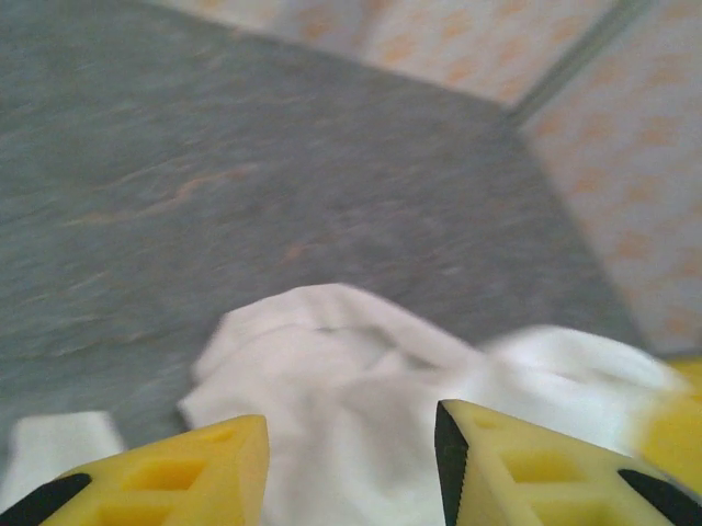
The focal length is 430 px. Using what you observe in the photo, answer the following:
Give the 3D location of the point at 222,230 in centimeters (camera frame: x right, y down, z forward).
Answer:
(-11.0, -3.0, 38.4)

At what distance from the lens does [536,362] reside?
147 mm

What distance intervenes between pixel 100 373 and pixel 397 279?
0.28m

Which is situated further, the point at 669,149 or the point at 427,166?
the point at 669,149

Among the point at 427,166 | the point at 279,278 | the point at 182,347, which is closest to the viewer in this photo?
the point at 182,347

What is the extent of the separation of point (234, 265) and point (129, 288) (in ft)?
0.28

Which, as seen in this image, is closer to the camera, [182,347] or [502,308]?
[182,347]

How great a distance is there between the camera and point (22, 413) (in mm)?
253

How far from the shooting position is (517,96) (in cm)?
84.9

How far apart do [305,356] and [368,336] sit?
0.08m

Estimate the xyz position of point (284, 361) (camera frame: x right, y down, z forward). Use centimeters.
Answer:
(-4.6, 7.3, 32.2)

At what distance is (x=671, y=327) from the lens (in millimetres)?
673

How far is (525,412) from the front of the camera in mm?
141

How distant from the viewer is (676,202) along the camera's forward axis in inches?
26.21

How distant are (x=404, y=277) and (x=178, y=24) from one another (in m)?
0.39

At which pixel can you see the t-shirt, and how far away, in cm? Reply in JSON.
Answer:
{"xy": [329, 373], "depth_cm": 34.9}

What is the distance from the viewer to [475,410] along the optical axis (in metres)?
0.08

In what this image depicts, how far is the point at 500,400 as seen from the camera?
144 mm
